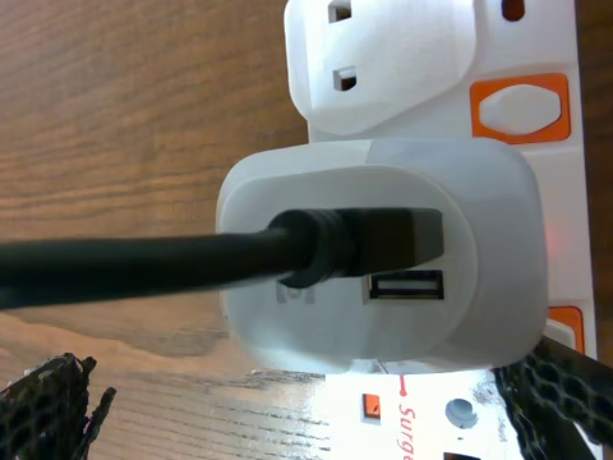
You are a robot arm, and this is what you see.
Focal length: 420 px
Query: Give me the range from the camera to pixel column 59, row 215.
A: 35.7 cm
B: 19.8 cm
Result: B
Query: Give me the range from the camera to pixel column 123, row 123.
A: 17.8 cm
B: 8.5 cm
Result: A
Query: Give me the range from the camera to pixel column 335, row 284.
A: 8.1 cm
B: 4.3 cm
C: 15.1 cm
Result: A
